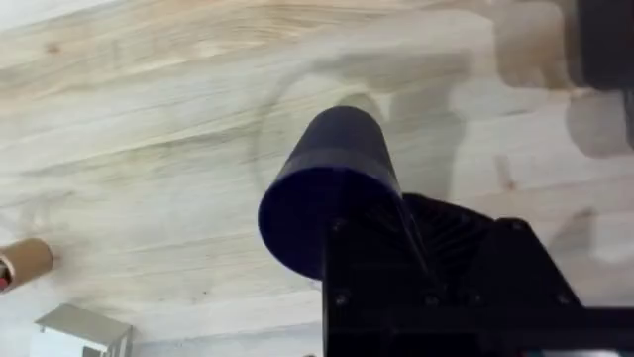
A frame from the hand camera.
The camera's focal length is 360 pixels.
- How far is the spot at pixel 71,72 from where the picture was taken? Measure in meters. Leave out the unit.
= 0.474
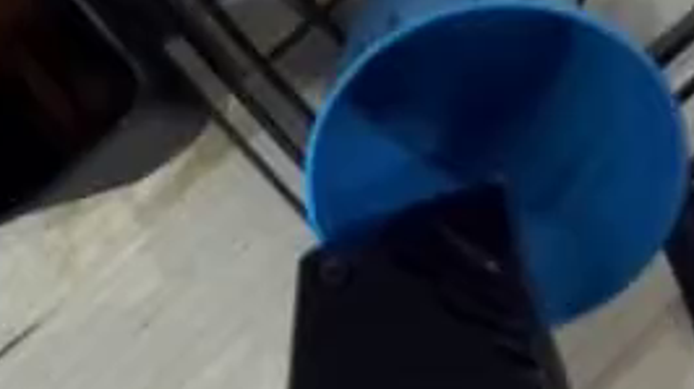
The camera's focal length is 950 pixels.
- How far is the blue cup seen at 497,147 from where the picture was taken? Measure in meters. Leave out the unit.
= 0.232
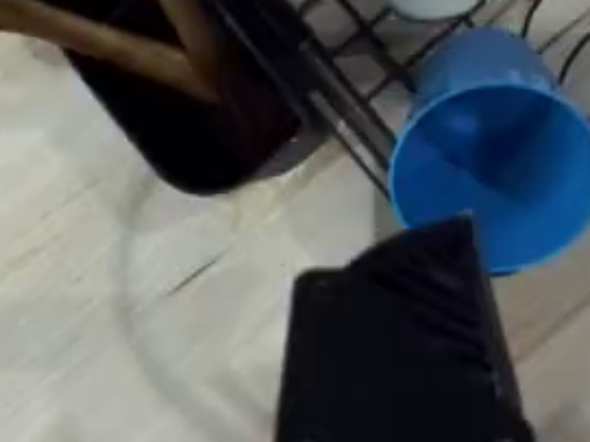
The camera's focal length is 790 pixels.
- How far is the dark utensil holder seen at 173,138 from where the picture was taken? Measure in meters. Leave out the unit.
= 0.302
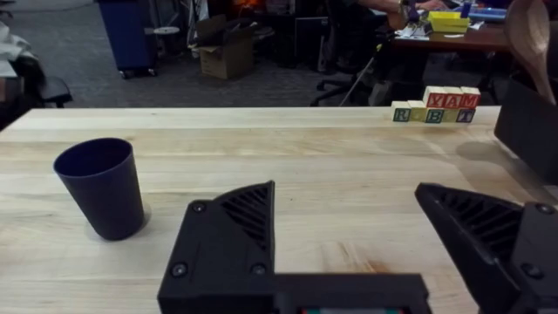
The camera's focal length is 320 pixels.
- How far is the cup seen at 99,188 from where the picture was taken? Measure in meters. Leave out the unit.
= 0.316
